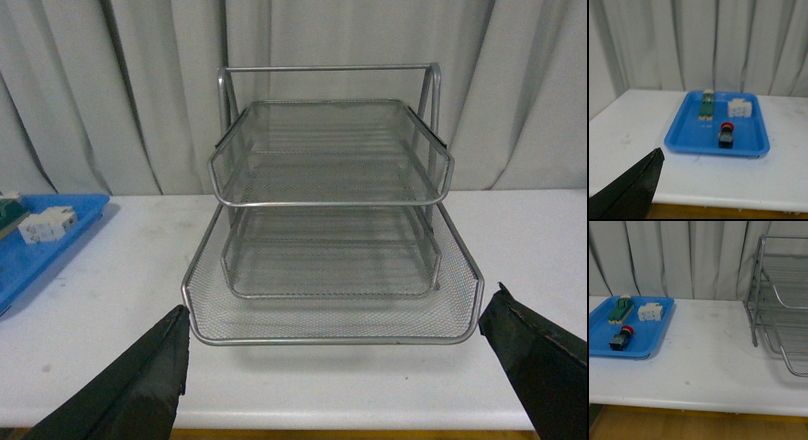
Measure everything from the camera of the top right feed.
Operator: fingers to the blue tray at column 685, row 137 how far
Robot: 42.9 cm
